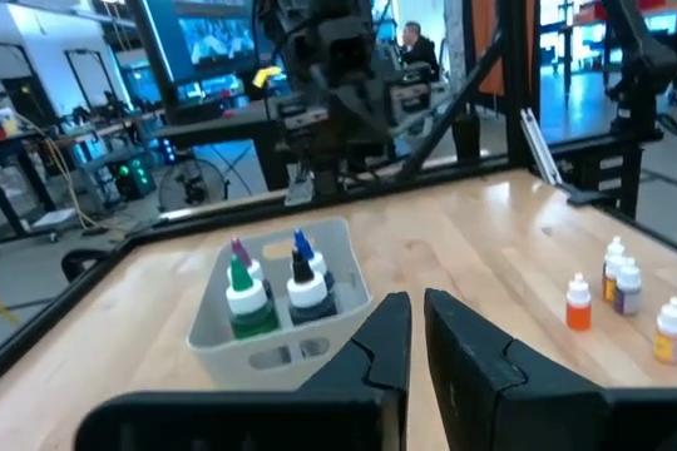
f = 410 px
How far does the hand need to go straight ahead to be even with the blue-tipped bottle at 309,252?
20.2 centimeters.

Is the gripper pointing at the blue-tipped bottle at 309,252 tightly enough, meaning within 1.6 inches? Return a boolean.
False

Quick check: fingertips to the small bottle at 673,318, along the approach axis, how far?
15.0 centimeters.

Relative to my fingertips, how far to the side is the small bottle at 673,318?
Right: 20.1 centimeters.

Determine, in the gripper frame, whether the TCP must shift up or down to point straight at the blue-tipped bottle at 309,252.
Down.

